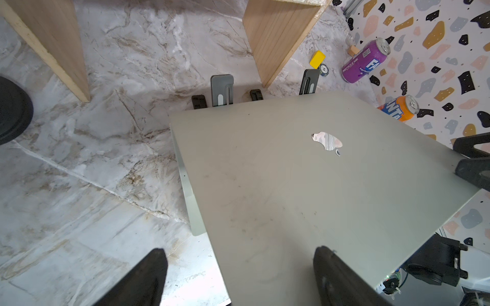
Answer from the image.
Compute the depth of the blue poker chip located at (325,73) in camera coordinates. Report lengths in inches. 21.1 in from the camera.
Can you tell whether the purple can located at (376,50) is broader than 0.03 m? yes
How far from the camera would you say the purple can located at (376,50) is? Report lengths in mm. Maybe 463 mm.
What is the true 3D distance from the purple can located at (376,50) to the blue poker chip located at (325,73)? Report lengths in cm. About 12.8 cm.
